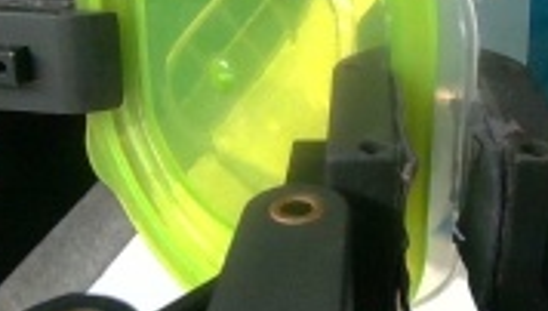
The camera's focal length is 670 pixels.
Input: camera to the spot at x=290, y=47 distance pls
Measure in centimeters.
Output: I'd estimate 12.1 centimetres.
Input: Find out if the spot at x=23, y=26 is farther than 30 centimetres from the camera
Output: no
Input: How far from the camera would you say the spot at x=198, y=235 is? Measure in centimeters.
Output: It's roughly 16.1 centimetres from the lens.
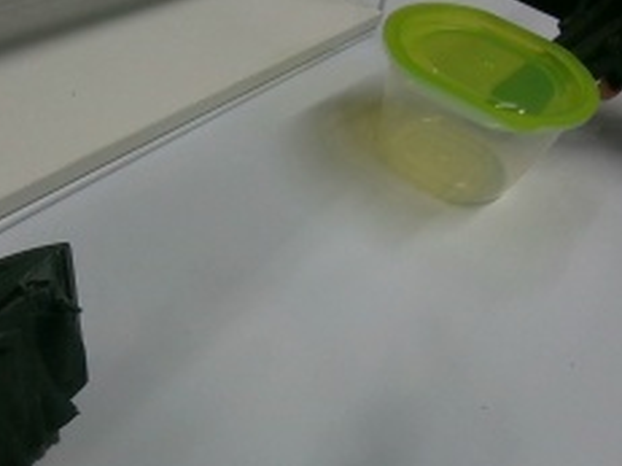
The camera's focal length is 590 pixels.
Input: camera to the spot at x=512, y=149 distance pls
Measure in centimeters.
Output: I'd estimate 26.7 centimetres.
Input: Find out if the spot at x=494, y=181 is farther than 40 centimetres from the camera
Output: no
Input: How far from the camera would you say the spot at x=601, y=386 is? Measure in centimeters.
Output: It's roughly 22.8 centimetres from the lens.
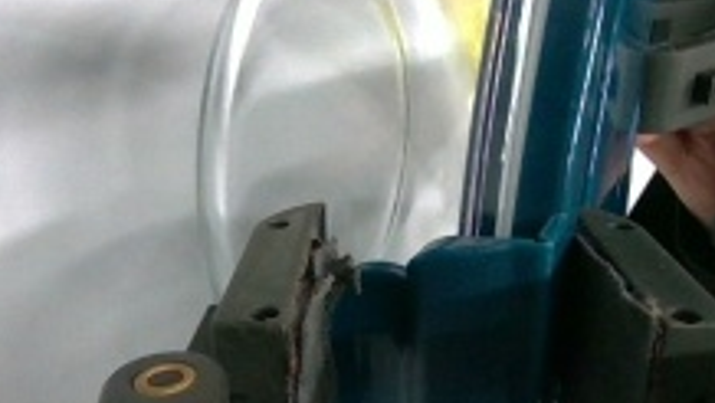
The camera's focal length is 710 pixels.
Input: camera to the spot at x=362, y=358 distance pls
Measure in centimeters.
Output: I'd estimate 11.4 centimetres.
Input: Find out if the spot at x=414, y=375 is farther than 5 centimetres from the camera
Output: yes
Input: How far from the camera would you say the spot at x=664, y=149 is? Measure in centimeters.
Output: It's roughly 29.8 centimetres from the lens.
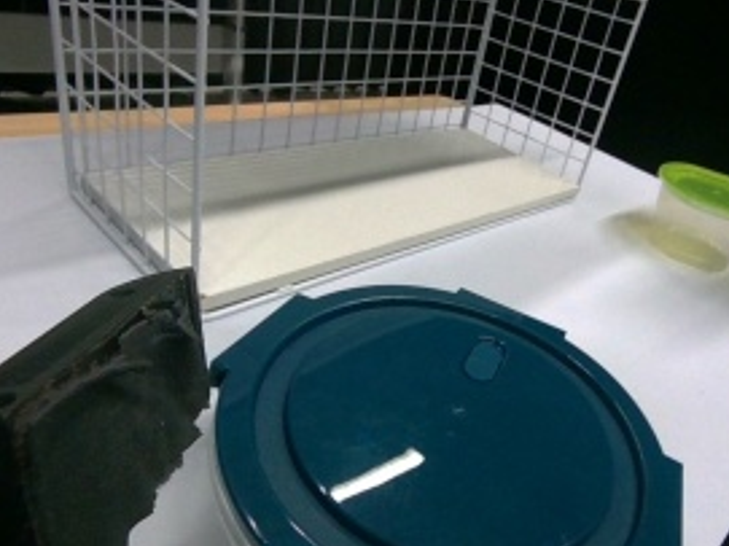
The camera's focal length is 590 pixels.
Input: camera to the spot at x=388, y=493 distance pls
Measure in centimeters.
Output: I'd estimate 16.1 centimetres.
Input: Find out if the spot at x=391, y=238 is farther than 60 centimetres from the camera
Output: no
Input: How far from the camera would you say the spot at x=668, y=504 is? Measure in centimeters.
Output: It's roughly 17.1 centimetres from the lens.
